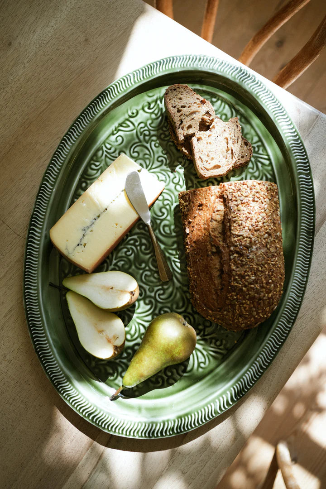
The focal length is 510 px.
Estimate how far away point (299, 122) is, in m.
0.55
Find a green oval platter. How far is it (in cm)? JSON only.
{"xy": [135, 255], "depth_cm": 55.2}
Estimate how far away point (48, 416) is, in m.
0.54
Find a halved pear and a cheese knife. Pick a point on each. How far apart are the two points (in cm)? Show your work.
Halved pear: at (106, 288), depth ≈ 52.8 cm
Cheese knife: at (145, 216), depth ≈ 54.2 cm
Offset in the image plane ≈ 8.5 cm
Depth offset = 54.2 − 52.8 = 1.4 cm
Distance = √(offset in the image plane² + depth offset²) = √(8.5² + 1.4²) = 8.6 cm
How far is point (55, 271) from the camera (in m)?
0.55
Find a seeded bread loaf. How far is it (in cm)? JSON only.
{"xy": [233, 251], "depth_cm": 49.6}
